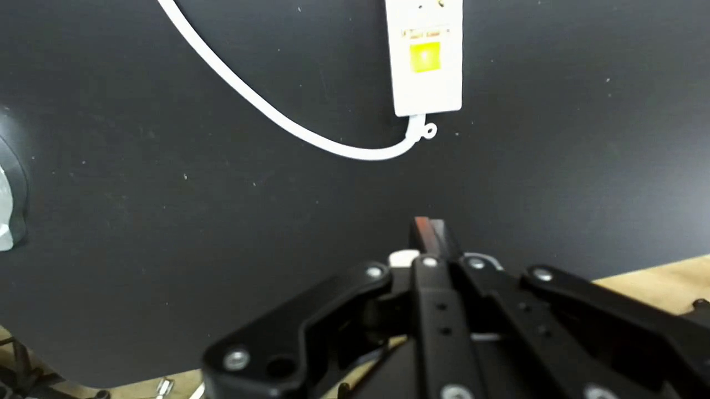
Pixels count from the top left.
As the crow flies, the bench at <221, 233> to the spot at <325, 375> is 34.2 cm.
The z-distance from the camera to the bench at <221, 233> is 42.0 cm.
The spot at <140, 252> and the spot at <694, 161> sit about 54.1 cm from each other.
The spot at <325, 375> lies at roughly 10.4 cm from the camera.
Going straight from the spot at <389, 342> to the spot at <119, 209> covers 38.0 cm.
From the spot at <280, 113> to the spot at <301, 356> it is 28.6 cm.
